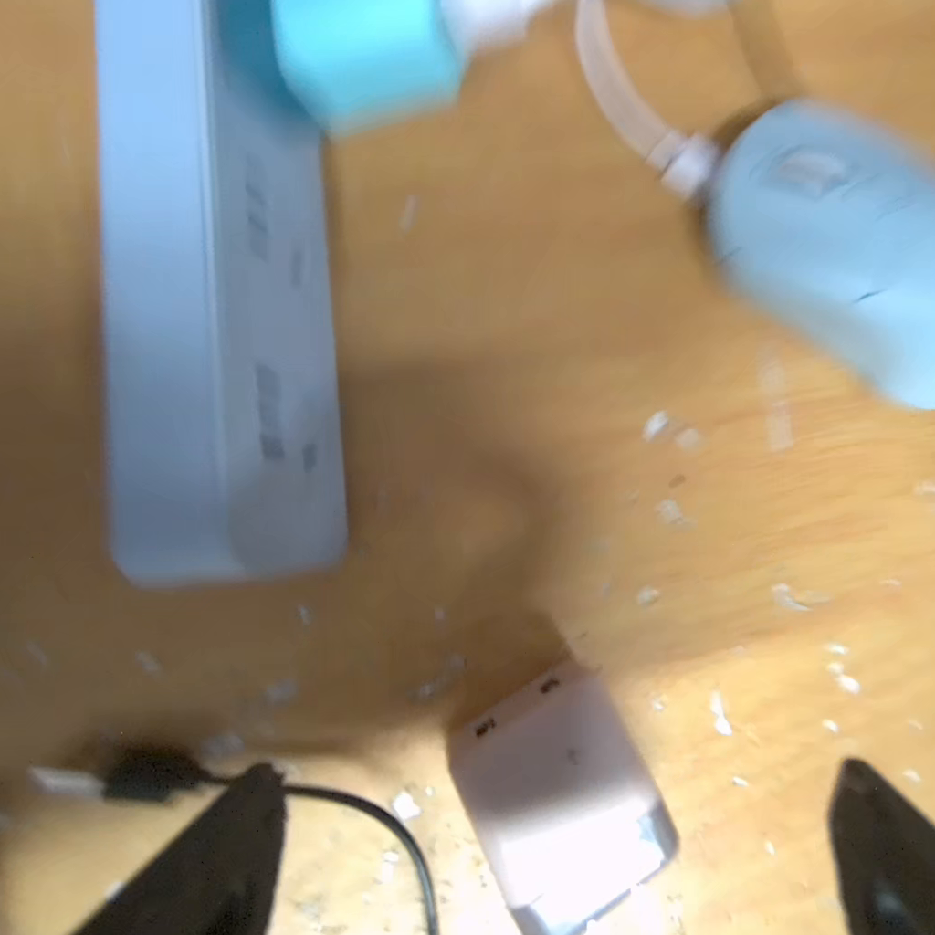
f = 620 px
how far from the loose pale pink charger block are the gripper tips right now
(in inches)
About 1.7 inches
